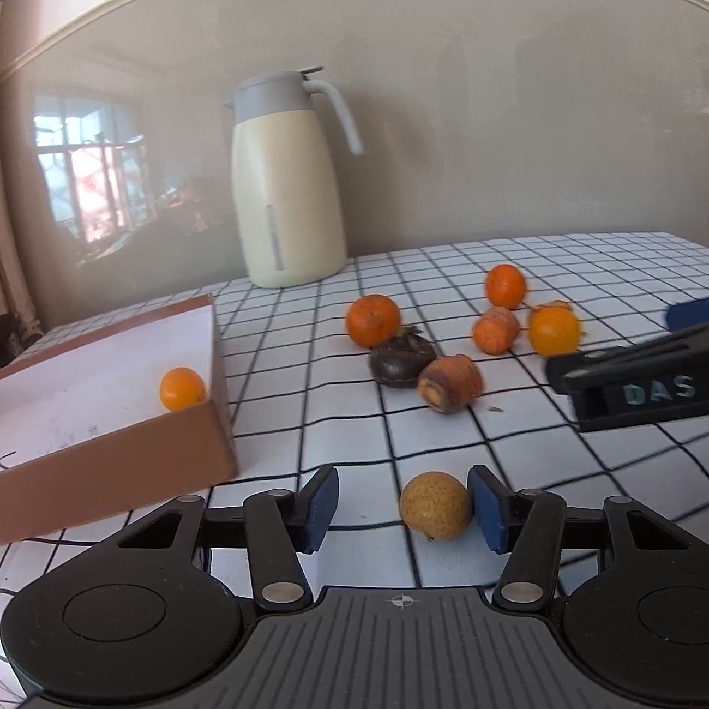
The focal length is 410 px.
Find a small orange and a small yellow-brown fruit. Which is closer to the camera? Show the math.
Small orange: at (182, 389), depth ≈ 23.6 cm
Small yellow-brown fruit: at (434, 505), depth ≈ 13.9 cm
Comparison: 13.9 < 23.6
Closer: small yellow-brown fruit
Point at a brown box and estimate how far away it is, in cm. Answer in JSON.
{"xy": [131, 437], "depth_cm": 15.7}
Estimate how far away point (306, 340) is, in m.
0.336
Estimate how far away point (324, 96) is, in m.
0.448
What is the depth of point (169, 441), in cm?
16.7
